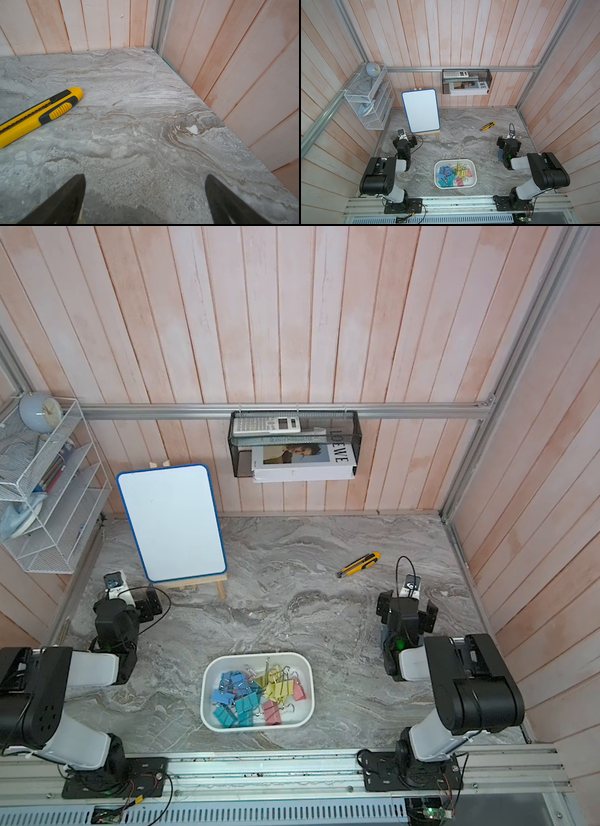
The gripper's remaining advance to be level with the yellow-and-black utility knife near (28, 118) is 9.3 centimetres.
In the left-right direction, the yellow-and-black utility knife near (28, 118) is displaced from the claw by 16.7 centimetres left.
